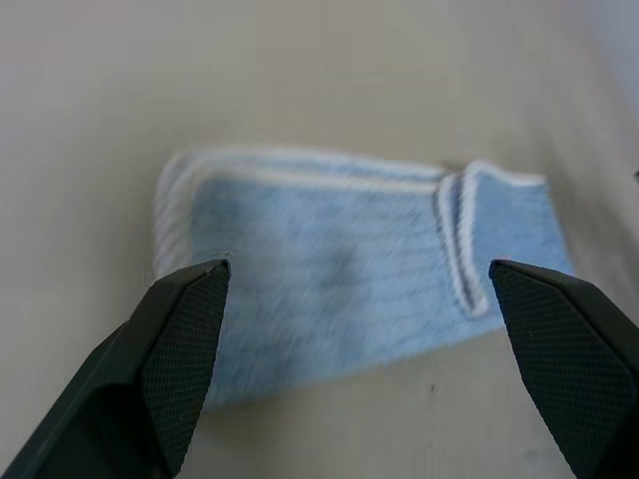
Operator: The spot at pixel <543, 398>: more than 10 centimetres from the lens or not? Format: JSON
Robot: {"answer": false}
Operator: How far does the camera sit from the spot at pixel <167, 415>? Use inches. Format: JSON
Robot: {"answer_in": 2.6}
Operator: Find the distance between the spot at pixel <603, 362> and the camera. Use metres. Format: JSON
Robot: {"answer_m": 0.062}
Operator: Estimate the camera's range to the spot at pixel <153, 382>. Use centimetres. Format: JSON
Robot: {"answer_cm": 6.1}
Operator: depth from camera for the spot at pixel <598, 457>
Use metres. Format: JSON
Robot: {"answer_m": 0.064}
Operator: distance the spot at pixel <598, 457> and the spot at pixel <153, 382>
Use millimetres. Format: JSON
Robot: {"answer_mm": 73}
